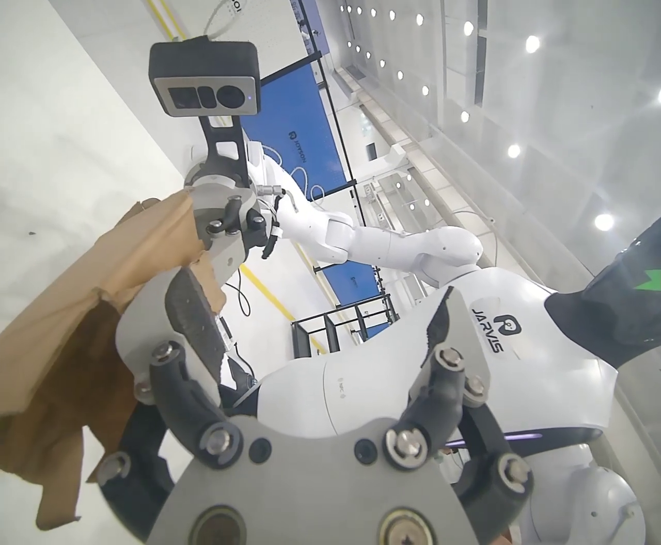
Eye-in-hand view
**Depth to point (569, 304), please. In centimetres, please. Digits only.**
36.5

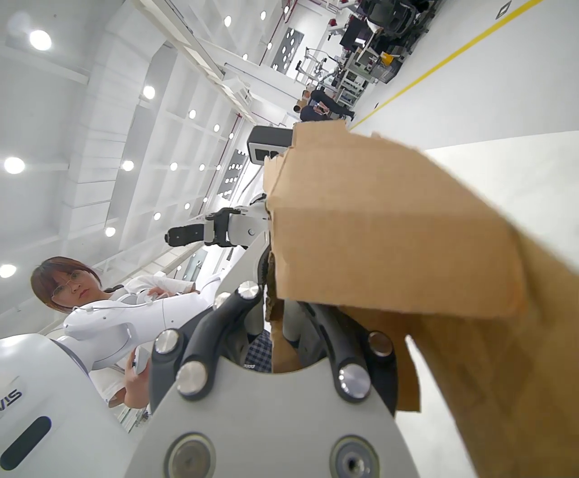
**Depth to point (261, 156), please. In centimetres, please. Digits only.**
24.1

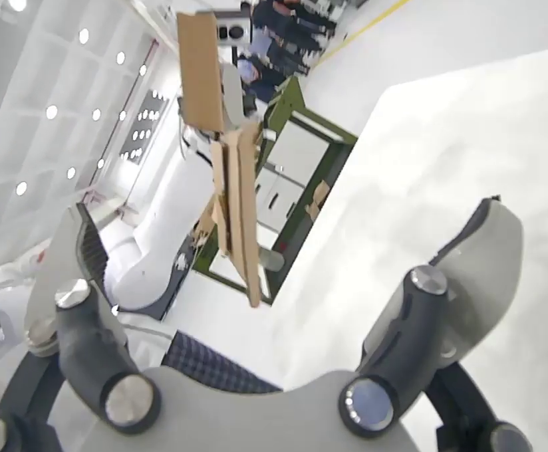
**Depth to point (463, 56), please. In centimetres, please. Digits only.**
130.6

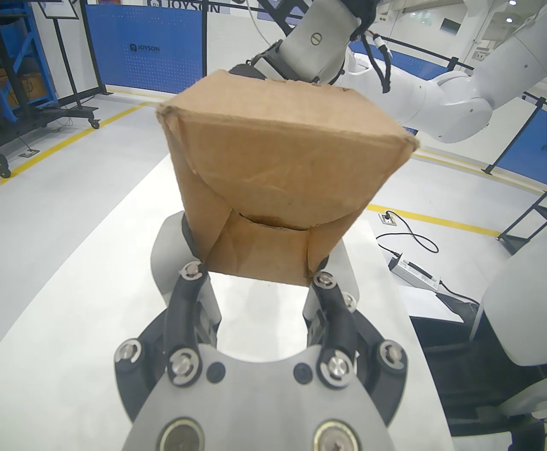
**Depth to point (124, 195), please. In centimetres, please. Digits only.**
132.1

